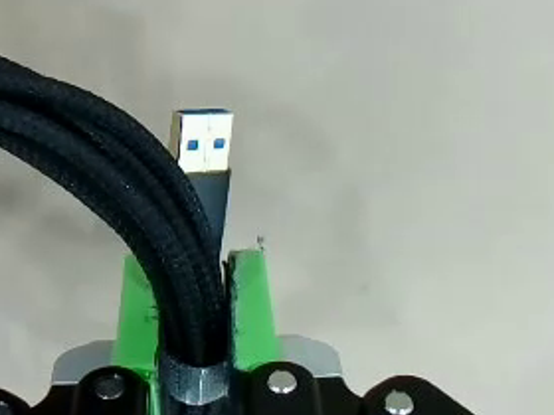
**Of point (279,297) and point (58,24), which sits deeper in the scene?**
Point (279,297)

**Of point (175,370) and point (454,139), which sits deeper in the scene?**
Point (454,139)

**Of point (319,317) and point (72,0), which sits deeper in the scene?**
Point (319,317)

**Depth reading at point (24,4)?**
Approx. 17.5 centimeters

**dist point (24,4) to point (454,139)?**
Approx. 12.4 centimeters

